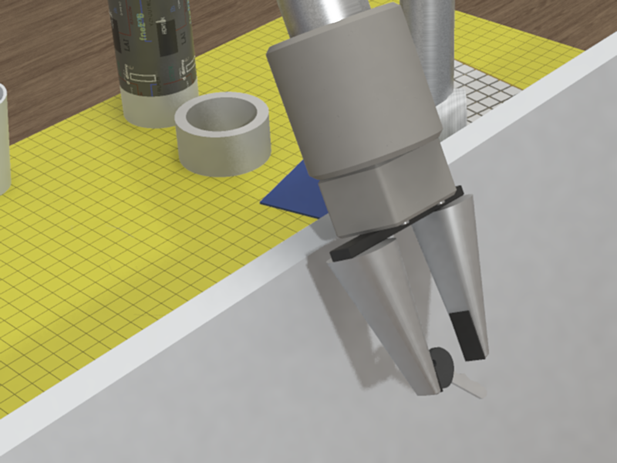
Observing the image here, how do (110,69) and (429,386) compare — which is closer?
(429,386)

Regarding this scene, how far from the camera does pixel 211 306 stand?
0.642 metres

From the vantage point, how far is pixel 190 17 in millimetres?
1372

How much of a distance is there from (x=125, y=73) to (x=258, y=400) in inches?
29.88

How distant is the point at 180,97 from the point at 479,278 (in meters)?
0.768

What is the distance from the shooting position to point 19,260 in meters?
1.198

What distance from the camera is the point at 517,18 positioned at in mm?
3473

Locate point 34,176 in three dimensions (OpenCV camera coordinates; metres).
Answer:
(-0.291, -0.059, 1.327)

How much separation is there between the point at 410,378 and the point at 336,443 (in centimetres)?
13.4

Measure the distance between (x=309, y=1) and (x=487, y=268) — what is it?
10.89 inches

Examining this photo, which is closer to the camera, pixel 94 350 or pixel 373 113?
pixel 373 113

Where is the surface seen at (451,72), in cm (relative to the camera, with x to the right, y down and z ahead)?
(11.8, -13.1, 103.1)

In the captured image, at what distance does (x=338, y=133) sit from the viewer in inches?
24.49

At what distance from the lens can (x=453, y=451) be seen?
0.895 m

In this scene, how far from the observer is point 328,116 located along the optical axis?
62.2 centimetres

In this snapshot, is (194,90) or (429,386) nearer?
(429,386)

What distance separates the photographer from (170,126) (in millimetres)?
1404
